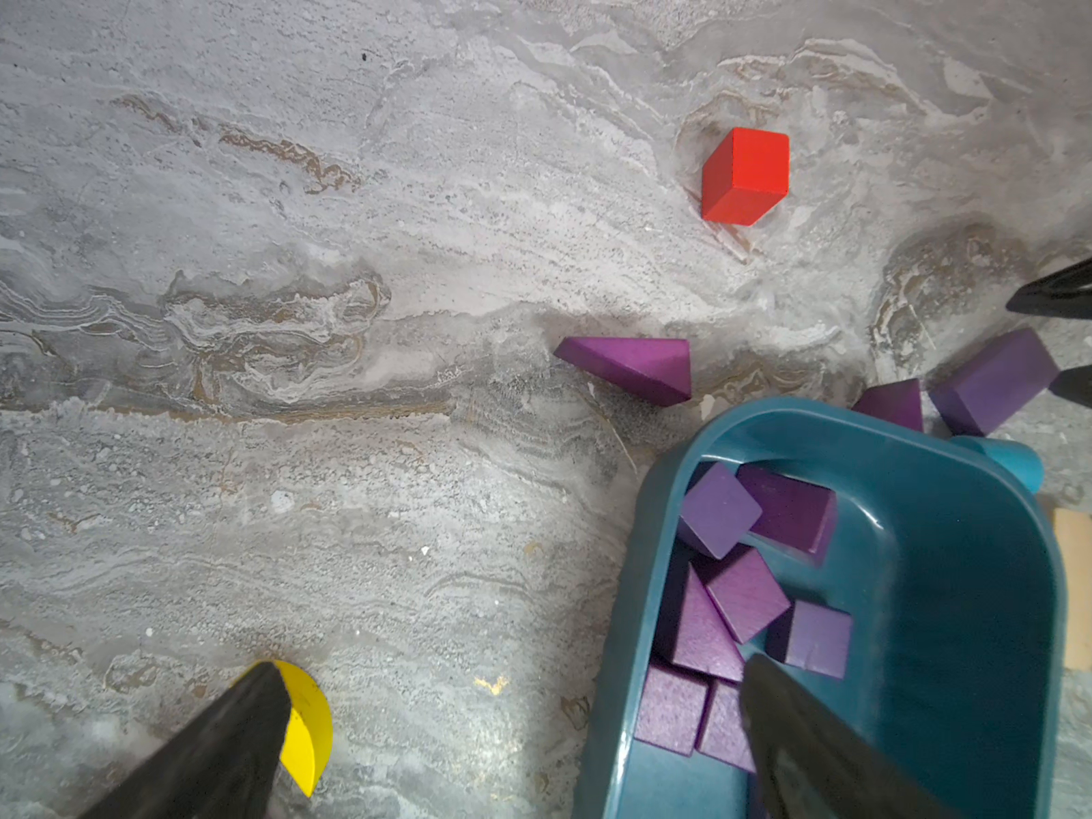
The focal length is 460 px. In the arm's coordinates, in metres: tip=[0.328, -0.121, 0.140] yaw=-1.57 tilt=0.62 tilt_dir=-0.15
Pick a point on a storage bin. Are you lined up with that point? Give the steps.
Storage bin: pixel (969, 603)
Spot straight below the gripper: (486, 570)
Gap right in the image ≈ 0.208 m
Gap up in the image ≈ -0.012 m
Image right, in the arm's axes = (cos(yaw), sin(yaw)) = (cos(-1.57), sin(-1.57)) = (0.001, -1.000)
Image up, in the arm's axes = (-sin(yaw), cos(yaw)) = (1.000, 0.001)
Move = gap right × image right + gap up × image up = 0.208 × (0.001, -1.000) + (-0.012) × (1.000, 0.001) = (-0.012, -0.208) m
New position = tip + move = (0.328, -0.121) + (-0.012, -0.208) = (0.316, -0.329) m
Distance to move = √((-0.012)² + (-0.208)²) = 0.208 m
Lined up (within 0.02 m)? 0.208 ≥ 0.02, so no
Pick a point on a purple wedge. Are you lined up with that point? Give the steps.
Purple wedge: pixel (632, 366)
Spot straight below the gripper: (486, 570)
Gap right in the image ≈ 0.063 m
Gap up in the image ≈ 0.086 m
Image right, in the arm's axes = (cos(yaw), sin(yaw)) = (cos(-1.57), sin(-1.57)) = (0.001, -1.000)
Image up, in the arm's axes = (-sin(yaw), cos(yaw)) = (1.000, 0.001)
Move = gap right × image right + gap up × image up = 0.063 × (0.001, -1.000) + 0.086 × (1.000, 0.001) = (0.086, -0.063) m
New position = tip + move = (0.328, -0.121) + (0.086, -0.063) = (0.414, -0.184) m
Distance to move = √(0.086² + (-0.063)²) = 0.107 m
Lined up (within 0.02 m)? 0.107 ≥ 0.02, so no
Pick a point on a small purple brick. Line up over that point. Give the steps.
Small purple brick: pixel (890, 403)
Spot straight below the gripper: (486, 570)
Gap right in the image ≈ 0.194 m
Gap up in the image ≈ 0.073 m
Image right, in the arm's axes = (cos(yaw), sin(yaw)) = (cos(-1.57), sin(-1.57)) = (0.001, -1.000)
Image up, in the arm's axes = (-sin(yaw), cos(yaw)) = (1.000, 0.001)
Move = gap right × image right + gap up × image up = 0.194 × (0.001, -1.000) + 0.073 × (1.000, 0.001) = (0.073, -0.194) m
New position = tip + move = (0.328, -0.121) + (0.073, -0.194) = (0.401, -0.315) m
Distance to move = √(0.073² + (-0.194)²) = 0.207 m
Lined up already (within 0.02 m)? 0.207 ≥ 0.02, so no
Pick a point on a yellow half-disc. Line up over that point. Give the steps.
Yellow half-disc: pixel (308, 724)
Spot straight below the gripper: (486, 570)
Gap right in the image ≈ -0.073 m
Gap up in the image ≈ -0.052 m
Image right, in the arm's axes = (cos(yaw), sin(yaw)) = (cos(-1.57), sin(-1.57)) = (0.001, -1.000)
Image up, in the arm's axes = (-sin(yaw), cos(yaw)) = (1.000, 0.001)
Move = gap right × image right + gap up × image up = -0.073 × (0.001, -1.000) + (-0.052) × (1.000, 0.001) = (-0.052, 0.073) m
New position = tip + move = (0.328, -0.121) + (-0.052, 0.073) = (0.276, -0.048) m
Distance to move = √((-0.052)² + 0.073²) = 0.090 m
Lined up already (within 0.02 m)? 0.090 ≥ 0.02, so no
